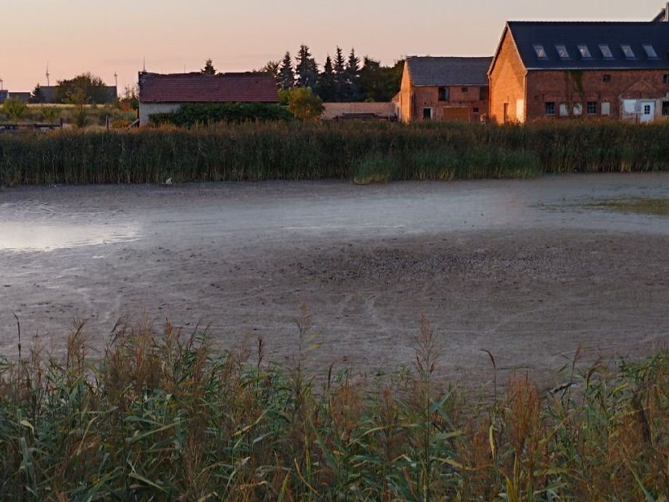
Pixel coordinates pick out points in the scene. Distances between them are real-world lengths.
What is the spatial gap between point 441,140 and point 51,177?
35.7 feet

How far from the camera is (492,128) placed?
1235 inches

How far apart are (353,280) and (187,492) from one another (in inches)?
325

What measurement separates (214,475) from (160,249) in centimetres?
1075

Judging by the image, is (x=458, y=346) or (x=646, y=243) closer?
(x=458, y=346)

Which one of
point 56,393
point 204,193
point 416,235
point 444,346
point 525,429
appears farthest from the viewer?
point 204,193

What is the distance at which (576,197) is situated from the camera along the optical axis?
22432 mm

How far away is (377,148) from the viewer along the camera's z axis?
29.7 meters

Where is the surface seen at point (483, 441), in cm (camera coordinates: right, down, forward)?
(48, 61, 335)

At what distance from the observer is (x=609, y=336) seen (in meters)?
8.14

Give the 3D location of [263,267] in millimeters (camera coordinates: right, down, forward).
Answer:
(-842, 198, 12256)

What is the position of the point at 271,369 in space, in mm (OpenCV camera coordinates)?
(-330, 622, 5495)

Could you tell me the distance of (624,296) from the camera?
999 cm

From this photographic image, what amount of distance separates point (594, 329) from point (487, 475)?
5269 millimetres

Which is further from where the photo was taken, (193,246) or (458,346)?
(193,246)

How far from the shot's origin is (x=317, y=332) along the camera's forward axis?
834cm

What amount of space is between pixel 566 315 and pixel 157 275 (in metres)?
4.85

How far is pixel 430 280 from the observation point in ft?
36.5

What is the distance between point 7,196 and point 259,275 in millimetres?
14474

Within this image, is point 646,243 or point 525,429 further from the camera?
point 646,243

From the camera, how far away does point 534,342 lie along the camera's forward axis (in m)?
7.92

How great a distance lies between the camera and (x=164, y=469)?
381 centimetres

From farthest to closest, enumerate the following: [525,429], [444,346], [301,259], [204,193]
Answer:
[204,193]
[301,259]
[444,346]
[525,429]
